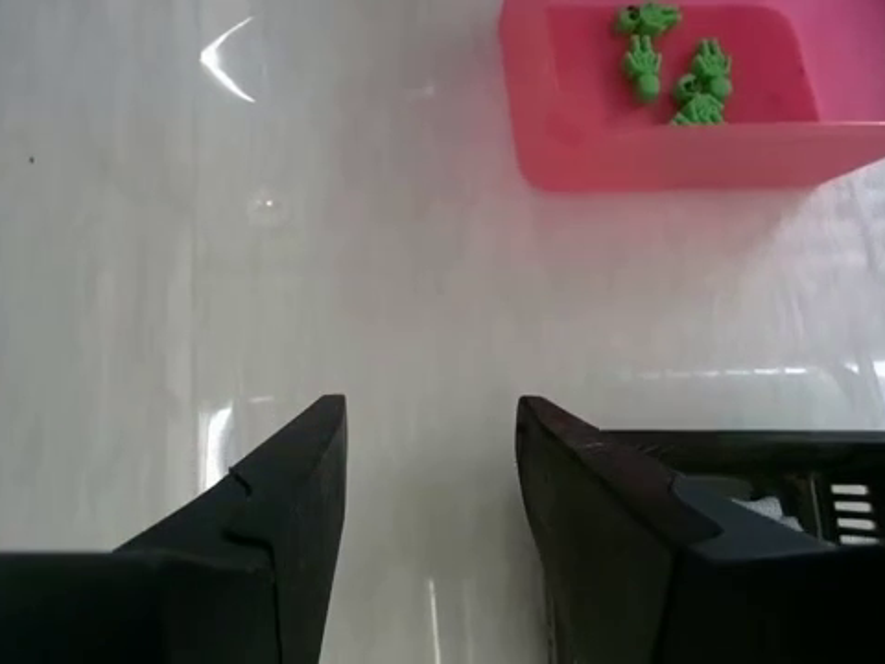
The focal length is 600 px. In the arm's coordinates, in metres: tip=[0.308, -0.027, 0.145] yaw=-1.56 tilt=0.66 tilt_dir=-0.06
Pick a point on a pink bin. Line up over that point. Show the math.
Pink bin: at (858, 82)
Going straight down, the gripper lands at: (396, 482)
Gap right in the image ≈ 0.226 m
Gap up in the image ≈ 0.191 m
Image right, in the arm's axes = (cos(yaw), sin(yaw)) = (cos(-1.56), sin(-1.56)) = (0.011, -1.000)
Image up, in the arm's axes = (-sin(yaw), cos(yaw)) = (1.000, 0.011)
Move = gap right × image right + gap up × image up = 0.226 × (0.011, -1.000) + 0.191 × (1.000, 0.011) = (0.193, -0.224) m
New position = tip + move = (0.308, -0.027) + (0.193, -0.224) = (0.501, -0.251) m
Distance to move = √(0.193² + (-0.224)²) = 0.296 m
Lined up to begin with (within 0.02 m)? 0.296 ≥ 0.02, so no
